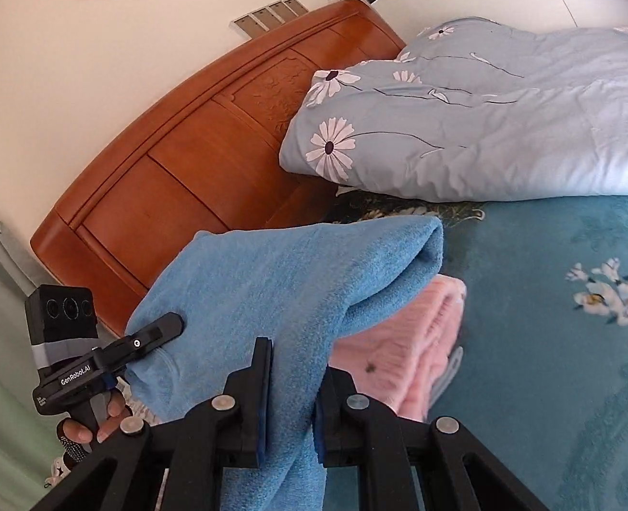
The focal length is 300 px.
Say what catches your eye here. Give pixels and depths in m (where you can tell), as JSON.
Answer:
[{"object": "light blue flowered quilt", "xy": [501, 121], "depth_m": 0.486}, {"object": "wooden headboard", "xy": [200, 170], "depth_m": 0.726}, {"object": "teal flowered blanket", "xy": [573, 347]}, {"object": "blue garment", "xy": [286, 285]}, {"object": "pink garment", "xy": [406, 352], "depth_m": 0.205}]

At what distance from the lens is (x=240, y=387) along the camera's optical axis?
8.6cm

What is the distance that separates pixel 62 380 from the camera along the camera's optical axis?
0.132 meters

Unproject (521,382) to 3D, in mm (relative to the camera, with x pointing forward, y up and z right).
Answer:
(239, -131, 229)

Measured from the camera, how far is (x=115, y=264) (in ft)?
2.066

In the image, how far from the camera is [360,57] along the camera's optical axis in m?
1.009

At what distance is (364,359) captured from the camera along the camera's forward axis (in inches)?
8.85

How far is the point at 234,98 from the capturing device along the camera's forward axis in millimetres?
782

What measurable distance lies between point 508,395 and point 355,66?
0.897 metres

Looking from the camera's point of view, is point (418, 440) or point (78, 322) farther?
point (78, 322)

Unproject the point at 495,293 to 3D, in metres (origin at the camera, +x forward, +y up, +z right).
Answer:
(0.346, -0.048, 0.250)

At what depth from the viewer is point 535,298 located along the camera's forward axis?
0.294m

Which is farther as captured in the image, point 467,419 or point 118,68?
point 118,68

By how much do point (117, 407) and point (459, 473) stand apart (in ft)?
0.795

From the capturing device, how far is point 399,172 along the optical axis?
582mm

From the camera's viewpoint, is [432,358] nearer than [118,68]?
Yes

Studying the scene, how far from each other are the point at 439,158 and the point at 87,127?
3.345 ft

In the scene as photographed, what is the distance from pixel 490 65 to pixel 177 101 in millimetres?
949
